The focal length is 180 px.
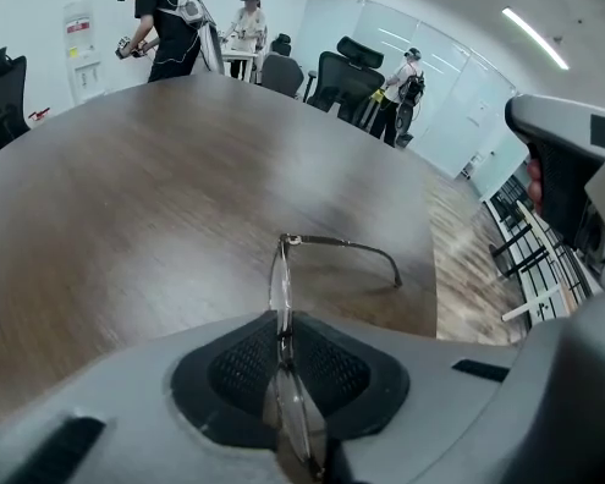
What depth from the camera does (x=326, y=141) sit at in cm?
36.0

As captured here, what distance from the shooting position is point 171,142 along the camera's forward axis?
205 mm

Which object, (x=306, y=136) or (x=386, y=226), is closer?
(x=386, y=226)

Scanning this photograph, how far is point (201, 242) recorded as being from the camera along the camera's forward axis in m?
0.150

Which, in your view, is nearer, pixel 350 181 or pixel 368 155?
pixel 350 181

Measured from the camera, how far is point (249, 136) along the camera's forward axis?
274 millimetres

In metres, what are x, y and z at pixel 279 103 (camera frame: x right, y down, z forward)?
(-0.058, -0.385, 0.427)

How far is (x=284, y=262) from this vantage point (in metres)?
0.167

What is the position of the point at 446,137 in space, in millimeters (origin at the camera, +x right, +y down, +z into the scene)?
(2942, -1973, 2881)

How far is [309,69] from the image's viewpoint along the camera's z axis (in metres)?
2.891

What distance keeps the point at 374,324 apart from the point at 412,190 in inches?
12.71

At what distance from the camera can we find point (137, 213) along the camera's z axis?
0.451 ft

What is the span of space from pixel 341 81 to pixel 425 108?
9.435 ft

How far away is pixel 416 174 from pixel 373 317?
43.4 centimetres

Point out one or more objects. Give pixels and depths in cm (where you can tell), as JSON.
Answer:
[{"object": "glasses", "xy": [280, 278]}, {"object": "table", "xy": [136, 193], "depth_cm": 14.6}]

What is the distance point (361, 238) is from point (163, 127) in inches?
13.66

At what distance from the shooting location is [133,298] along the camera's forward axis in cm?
10.4

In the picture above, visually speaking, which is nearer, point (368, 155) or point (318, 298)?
point (318, 298)
